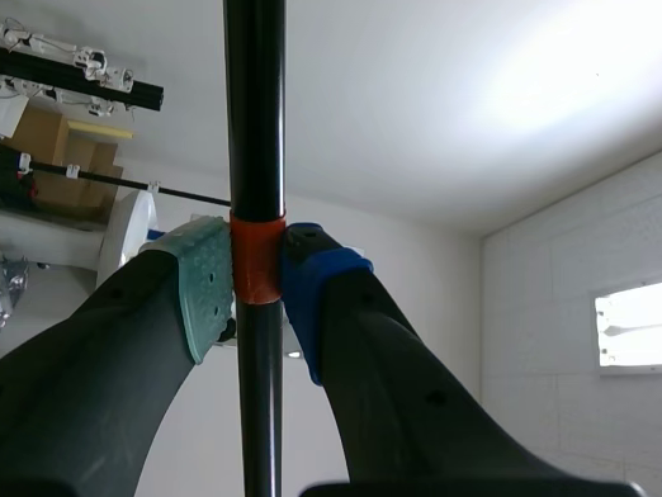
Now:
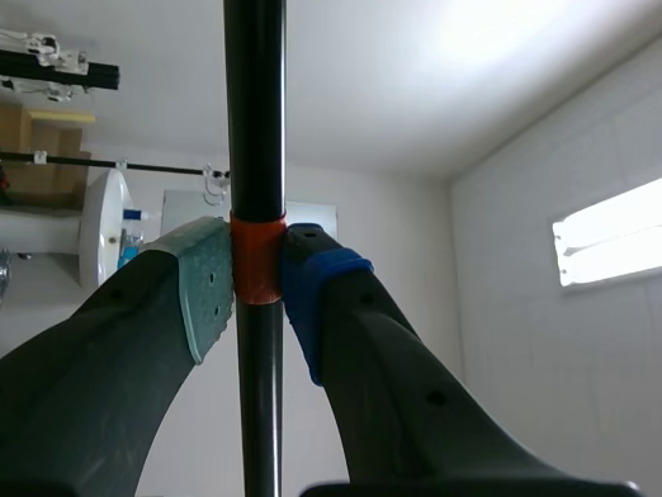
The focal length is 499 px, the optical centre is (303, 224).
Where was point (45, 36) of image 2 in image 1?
[94, 50]
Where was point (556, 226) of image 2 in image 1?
[599, 301]
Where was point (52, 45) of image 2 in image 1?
[100, 60]
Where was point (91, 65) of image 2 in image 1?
[136, 83]
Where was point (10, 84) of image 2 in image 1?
[53, 93]
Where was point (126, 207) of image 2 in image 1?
[151, 227]
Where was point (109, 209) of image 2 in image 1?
[134, 229]
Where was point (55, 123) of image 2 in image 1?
[92, 136]
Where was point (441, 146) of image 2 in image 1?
[481, 201]
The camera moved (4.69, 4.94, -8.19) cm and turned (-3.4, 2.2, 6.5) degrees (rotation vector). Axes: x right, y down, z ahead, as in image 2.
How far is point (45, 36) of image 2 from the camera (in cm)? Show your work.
Same point in image 1: (94, 50)
Lens distortion: small
With the camera's turn undone = (94, 50) rotated by (3.4, -2.2, -6.5) degrees = (45, 40)
Disparity in y = 40 - 36 = 4 px, too small to triangulate
Depth: about 155.8 cm
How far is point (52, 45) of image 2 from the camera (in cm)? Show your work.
Same point in image 1: (100, 60)
Lens distortion: small
With the camera's turn undone = (100, 60) rotated by (3.4, -2.2, -6.5) degrees = (53, 50)
Disparity in y = 50 - 45 = 5 px, too small to triangulate
Depth: about 156.8 cm
